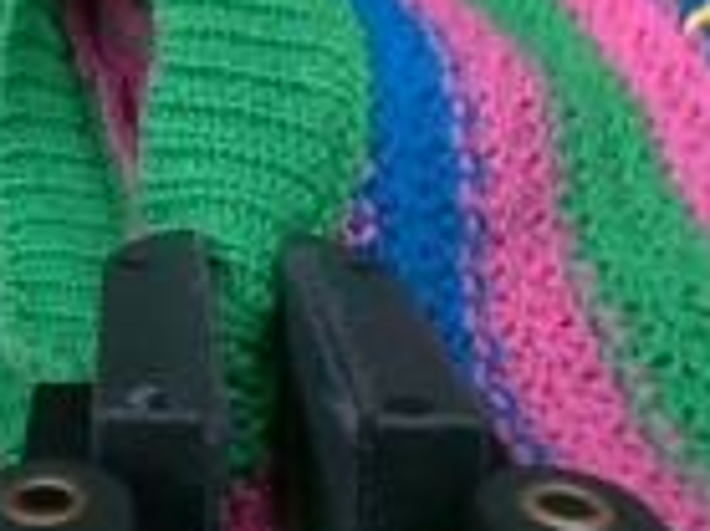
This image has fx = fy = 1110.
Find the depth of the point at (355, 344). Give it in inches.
3.2in
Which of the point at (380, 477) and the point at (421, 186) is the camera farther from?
the point at (421, 186)
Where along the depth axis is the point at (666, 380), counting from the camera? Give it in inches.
4.2in
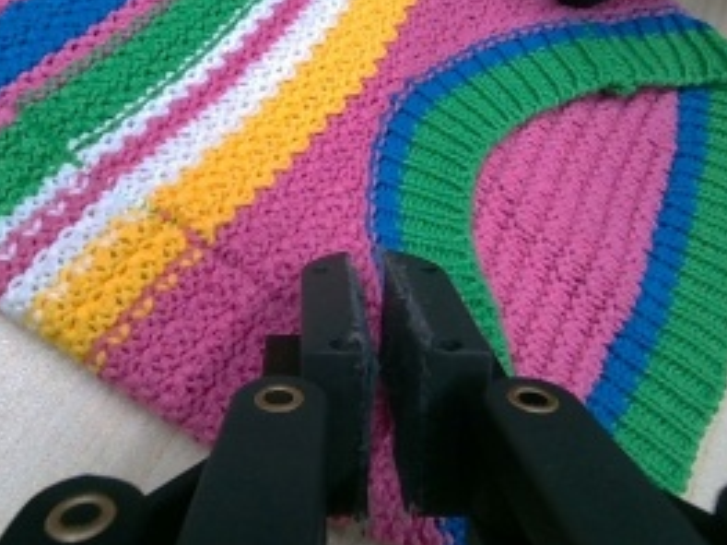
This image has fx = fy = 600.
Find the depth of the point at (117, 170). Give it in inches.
3.9in
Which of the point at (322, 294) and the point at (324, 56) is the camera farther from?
the point at (324, 56)
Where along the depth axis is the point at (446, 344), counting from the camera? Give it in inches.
3.0in
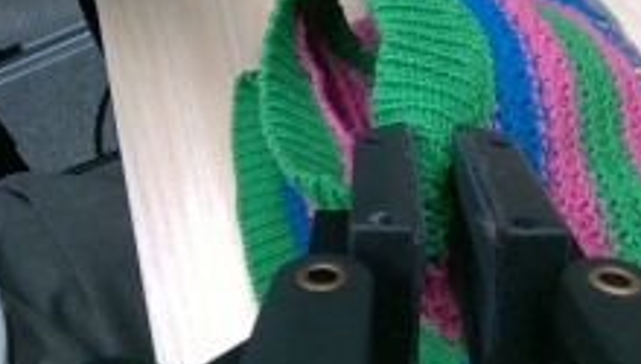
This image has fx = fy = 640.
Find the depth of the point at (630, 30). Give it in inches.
8.3in
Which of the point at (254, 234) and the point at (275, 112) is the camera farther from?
the point at (254, 234)
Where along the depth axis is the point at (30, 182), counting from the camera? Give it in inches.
14.5in
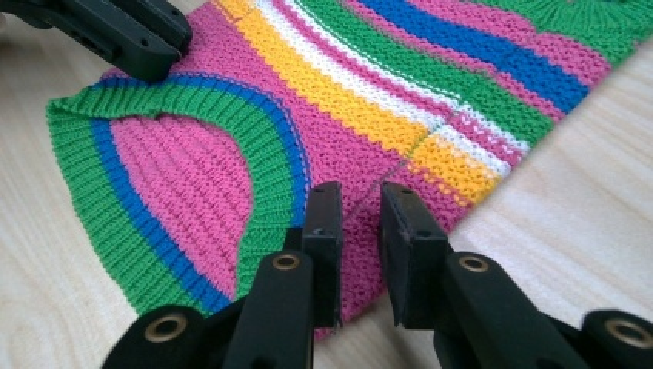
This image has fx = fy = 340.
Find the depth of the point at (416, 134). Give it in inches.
4.8in
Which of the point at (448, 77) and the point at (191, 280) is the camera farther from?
the point at (448, 77)
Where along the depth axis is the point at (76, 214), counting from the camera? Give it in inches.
5.2in
